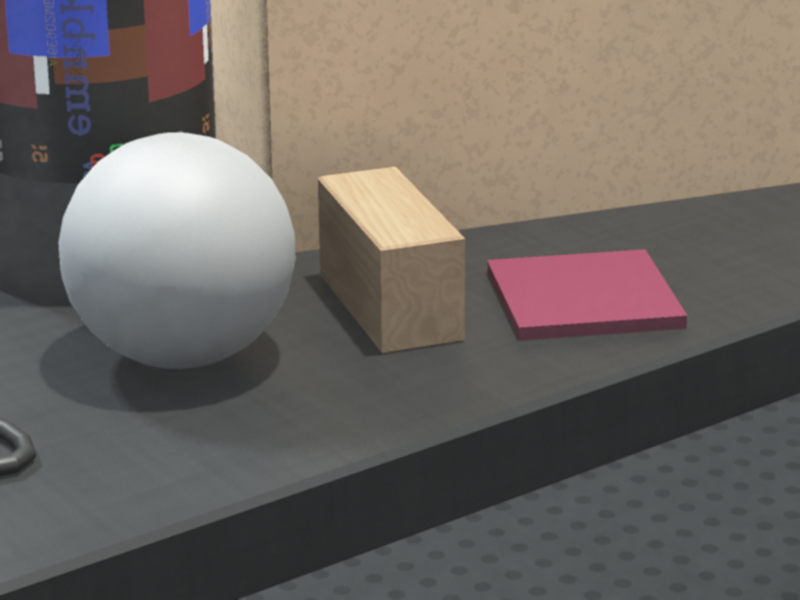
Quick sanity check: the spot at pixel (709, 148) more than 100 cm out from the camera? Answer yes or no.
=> no
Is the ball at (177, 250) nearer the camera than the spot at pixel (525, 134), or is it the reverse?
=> the ball at (177, 250)
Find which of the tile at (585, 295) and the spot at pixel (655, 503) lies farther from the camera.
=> the spot at pixel (655, 503)
